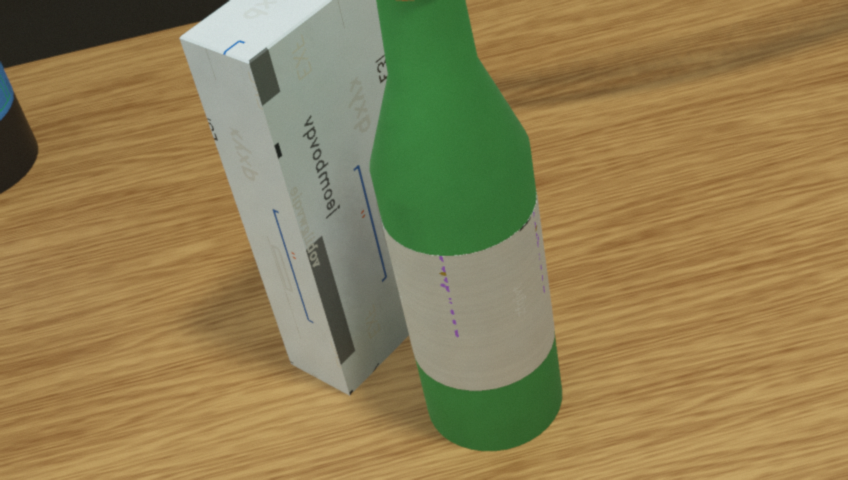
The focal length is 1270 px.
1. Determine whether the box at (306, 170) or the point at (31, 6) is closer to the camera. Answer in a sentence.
Between the box at (306, 170) and the point at (31, 6), the one more in the foreground is the box at (306, 170).
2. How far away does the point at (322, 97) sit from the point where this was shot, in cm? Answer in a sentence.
By my estimate, the point at (322, 97) is 48.9 cm from the camera.
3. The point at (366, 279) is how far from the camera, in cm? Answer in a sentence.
Relative to the camera, the point at (366, 279) sits at a depth of 55.2 cm.
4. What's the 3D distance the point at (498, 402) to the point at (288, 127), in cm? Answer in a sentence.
The straight-line distance between the point at (498, 402) and the point at (288, 127) is 14.1 cm.
